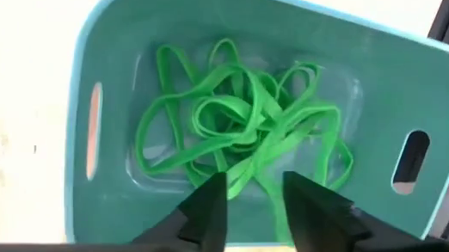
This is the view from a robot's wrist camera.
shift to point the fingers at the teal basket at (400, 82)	Right 7.6 centimetres / up 3.5 centimetres
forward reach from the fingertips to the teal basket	4.3 centimetres
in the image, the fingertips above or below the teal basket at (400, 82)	Below
